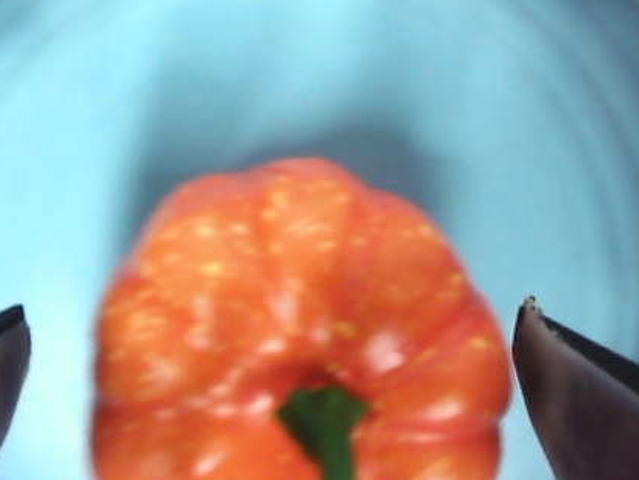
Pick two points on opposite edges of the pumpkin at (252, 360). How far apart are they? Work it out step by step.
Real size ≈ 6.8 cm
Endpoints: (97, 360), (507, 360)
Size in the image = 507 − 97 = 410 px
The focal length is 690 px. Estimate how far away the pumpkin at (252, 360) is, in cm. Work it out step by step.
Distance = focal length × real size / size in the image = 690 × 6.8 / 410 = 11.4 cm
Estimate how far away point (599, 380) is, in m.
0.104
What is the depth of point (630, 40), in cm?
14.6
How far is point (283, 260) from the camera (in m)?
0.109
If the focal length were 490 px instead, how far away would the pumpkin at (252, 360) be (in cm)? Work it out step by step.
Distance = focal length × real size / size in the image = 490 × 6.8 / 410 = 8.1 cm
